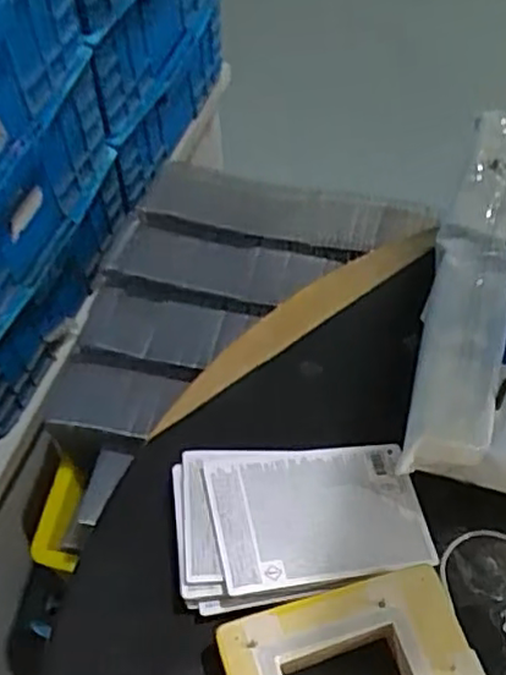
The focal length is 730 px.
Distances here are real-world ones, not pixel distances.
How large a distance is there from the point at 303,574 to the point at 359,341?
24.5 cm

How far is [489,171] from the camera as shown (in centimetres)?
71.1

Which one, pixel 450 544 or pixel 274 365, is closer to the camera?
pixel 450 544

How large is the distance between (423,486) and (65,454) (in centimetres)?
42.3

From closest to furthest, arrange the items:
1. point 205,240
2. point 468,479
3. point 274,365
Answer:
point 468,479
point 274,365
point 205,240

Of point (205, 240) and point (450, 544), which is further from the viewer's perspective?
point (205, 240)

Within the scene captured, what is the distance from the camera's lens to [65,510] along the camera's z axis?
81.0 centimetres

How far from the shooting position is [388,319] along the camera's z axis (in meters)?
0.70

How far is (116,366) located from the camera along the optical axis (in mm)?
832

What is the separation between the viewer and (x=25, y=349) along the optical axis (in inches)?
34.15

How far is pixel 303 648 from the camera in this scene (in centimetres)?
47.1

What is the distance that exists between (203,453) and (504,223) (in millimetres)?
318

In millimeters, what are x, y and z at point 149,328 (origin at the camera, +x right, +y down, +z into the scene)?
(-114, -1, 868)

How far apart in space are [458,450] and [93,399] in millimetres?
440

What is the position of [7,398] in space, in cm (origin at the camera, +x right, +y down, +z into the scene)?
(-26.6, 7.4, 83.9)

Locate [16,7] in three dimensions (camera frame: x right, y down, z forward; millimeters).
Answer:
(-202, -273, 756)

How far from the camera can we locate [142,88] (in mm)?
1002

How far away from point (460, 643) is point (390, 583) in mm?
65

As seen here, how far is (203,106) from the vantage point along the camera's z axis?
121.4 centimetres

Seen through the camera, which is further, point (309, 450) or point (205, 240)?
point (205, 240)

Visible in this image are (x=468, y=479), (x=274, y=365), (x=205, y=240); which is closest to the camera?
(x=468, y=479)

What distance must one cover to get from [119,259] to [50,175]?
125mm

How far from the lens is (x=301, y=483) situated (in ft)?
1.89
